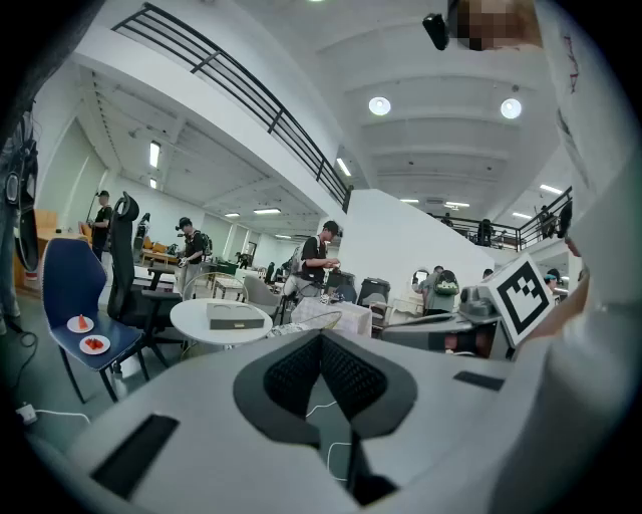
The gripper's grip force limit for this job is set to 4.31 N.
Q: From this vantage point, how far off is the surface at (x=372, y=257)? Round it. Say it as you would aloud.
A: three hundred sixty-seven centimetres
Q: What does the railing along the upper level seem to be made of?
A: Dark painted metal
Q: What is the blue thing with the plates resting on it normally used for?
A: It is a chair, normally used for sitting on.
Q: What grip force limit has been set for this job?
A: 4.31 N
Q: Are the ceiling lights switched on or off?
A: The ceiling lights are switched on.
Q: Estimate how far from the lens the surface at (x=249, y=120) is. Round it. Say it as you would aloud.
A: one hundred fifty-eight centimetres
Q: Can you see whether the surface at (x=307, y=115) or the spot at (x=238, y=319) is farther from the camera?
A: the surface at (x=307, y=115)
